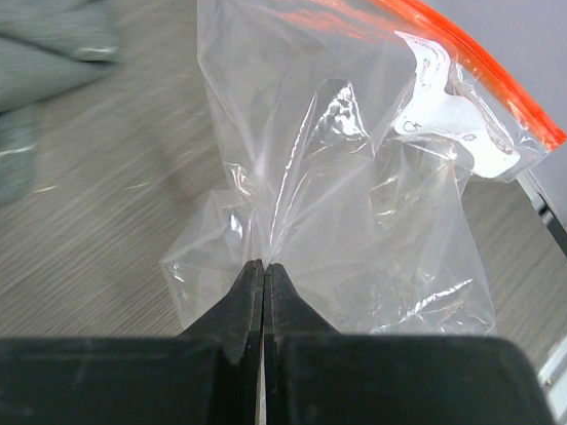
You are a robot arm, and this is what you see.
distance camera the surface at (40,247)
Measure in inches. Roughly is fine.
9
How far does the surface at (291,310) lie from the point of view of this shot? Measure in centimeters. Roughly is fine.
10
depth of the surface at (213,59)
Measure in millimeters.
261
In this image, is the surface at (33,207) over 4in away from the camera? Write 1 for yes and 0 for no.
1
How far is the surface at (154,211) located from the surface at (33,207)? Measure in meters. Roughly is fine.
0.07
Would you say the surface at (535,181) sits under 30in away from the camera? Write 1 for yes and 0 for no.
1
